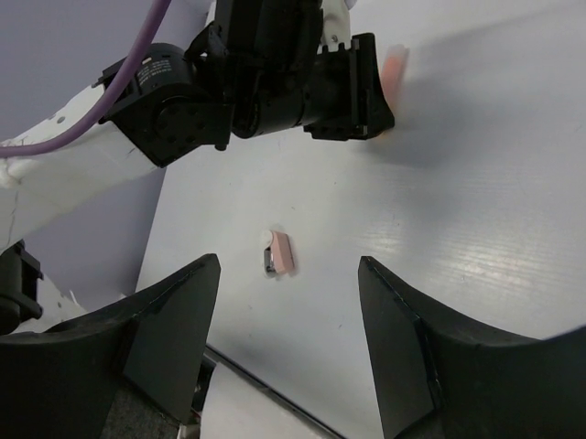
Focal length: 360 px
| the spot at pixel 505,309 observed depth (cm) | 30.7 |
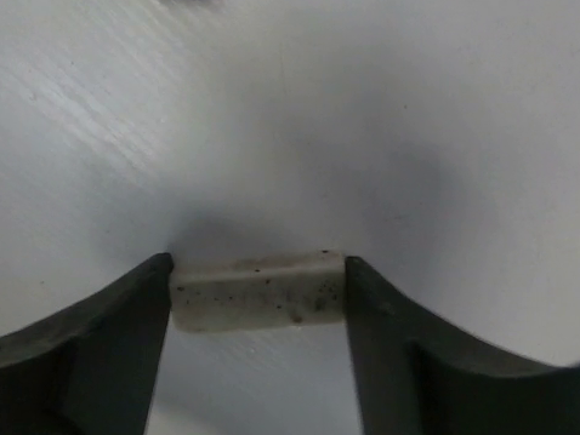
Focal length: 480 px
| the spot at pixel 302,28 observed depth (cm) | 12.2 |
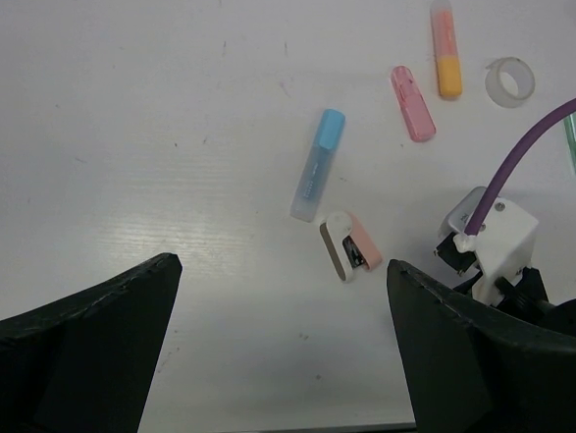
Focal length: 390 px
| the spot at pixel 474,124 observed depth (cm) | 42.7 |
